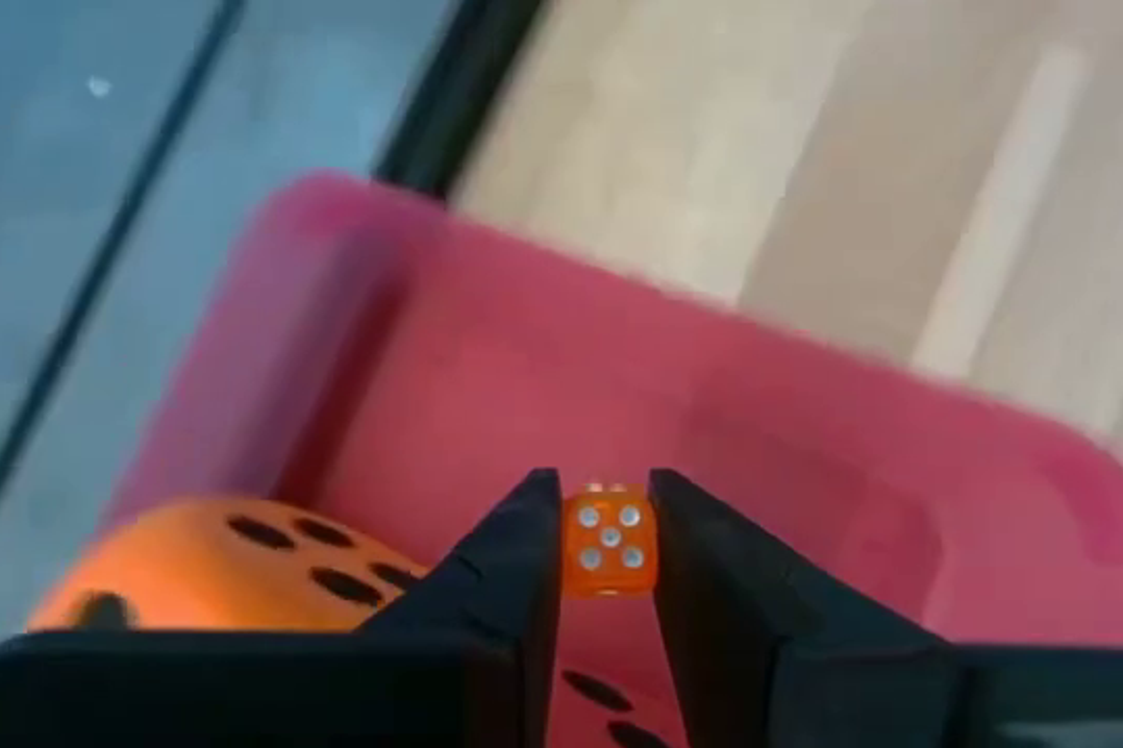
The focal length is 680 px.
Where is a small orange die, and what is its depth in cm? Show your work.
Location: (605, 534)
Endpoints: (609, 486), (609, 594)
Span in the image = 594 - 486 = 108 px
Actual span ≈ 1.5 cm
Distance from the camera = focal length · actual span / span in the image = 680 · 1.5 / 108 = 9.4 cm
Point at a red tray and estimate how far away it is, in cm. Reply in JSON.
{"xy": [861, 451], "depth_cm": 17.2}
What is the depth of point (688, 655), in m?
0.083
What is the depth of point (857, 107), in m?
0.193
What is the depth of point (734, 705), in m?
0.069
